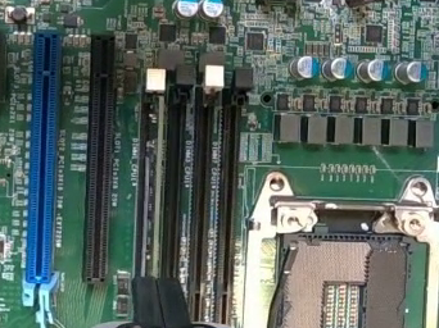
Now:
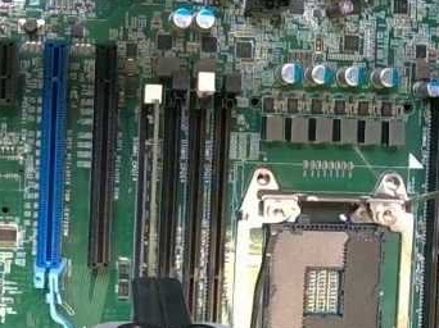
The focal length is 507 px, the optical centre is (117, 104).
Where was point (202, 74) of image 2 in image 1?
[209, 68]
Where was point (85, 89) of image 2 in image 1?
[79, 84]
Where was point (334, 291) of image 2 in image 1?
[354, 308]
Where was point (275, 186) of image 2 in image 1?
[289, 192]
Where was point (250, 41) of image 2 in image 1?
[262, 32]
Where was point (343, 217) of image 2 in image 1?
[365, 226]
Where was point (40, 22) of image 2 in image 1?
[30, 10]
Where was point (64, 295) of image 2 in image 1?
[57, 312]
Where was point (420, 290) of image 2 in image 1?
out of view
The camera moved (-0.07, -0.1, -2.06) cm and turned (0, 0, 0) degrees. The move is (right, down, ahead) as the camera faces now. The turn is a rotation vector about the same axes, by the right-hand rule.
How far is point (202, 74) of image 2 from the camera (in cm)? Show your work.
Same point in image 1: (209, 68)
Lens distortion: small
Corrected for the turn = (209, 68) rotated by (0, 0, 0) degrees = (209, 68)
Shift in x = 209 - 202 = 7 px, too small to triangulate
Estimated depth ≈ 19.3 cm
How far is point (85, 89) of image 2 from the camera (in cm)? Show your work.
Same point in image 1: (79, 84)
Lens distortion: small
Corrected for the turn = (79, 84) rotated by (0, 0, 0) degrees = (79, 84)
Shift in x = 79 - 85 = -6 px, too small to triangulate
Estimated depth ≈ 21.1 cm
